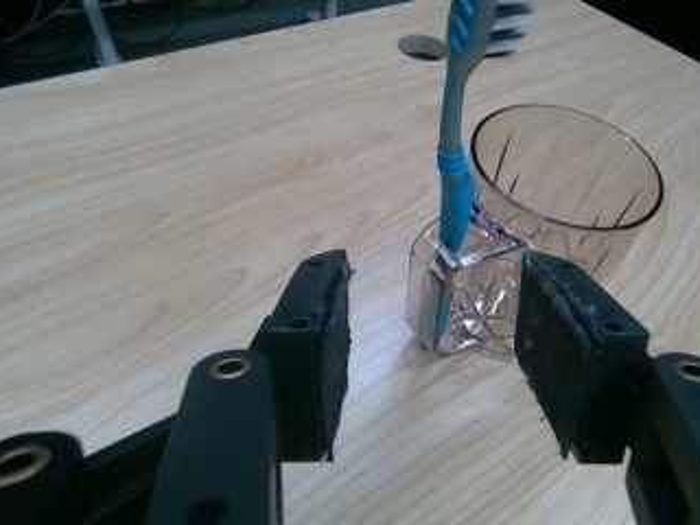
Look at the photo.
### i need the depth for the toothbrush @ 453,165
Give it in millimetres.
137 millimetres.

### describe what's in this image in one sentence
A black two-jaw gripper is reaching toward a toothbrush standing in a small clear holder, with a tinted transparent cup behind it on a light wood-look table.

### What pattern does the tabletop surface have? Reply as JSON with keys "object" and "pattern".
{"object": "tabletop", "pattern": "wood grain"}

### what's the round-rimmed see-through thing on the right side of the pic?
It's a tinted transparent cup or tumbler.

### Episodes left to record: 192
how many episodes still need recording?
There are 192 episodes left to record.

